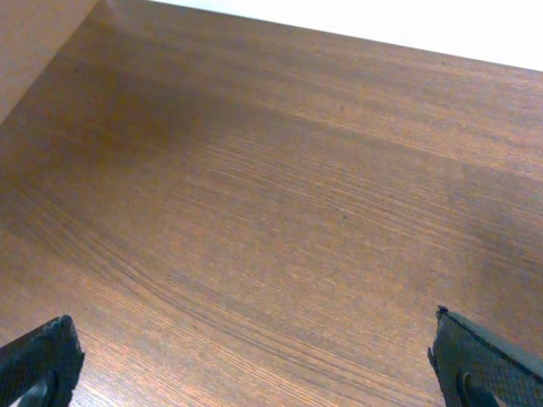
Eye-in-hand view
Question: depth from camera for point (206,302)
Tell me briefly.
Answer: Looks like 388 mm.

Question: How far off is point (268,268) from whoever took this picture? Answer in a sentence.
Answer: The camera is 394 mm from point (268,268).

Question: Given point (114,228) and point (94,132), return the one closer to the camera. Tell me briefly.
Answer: Looks like point (114,228).

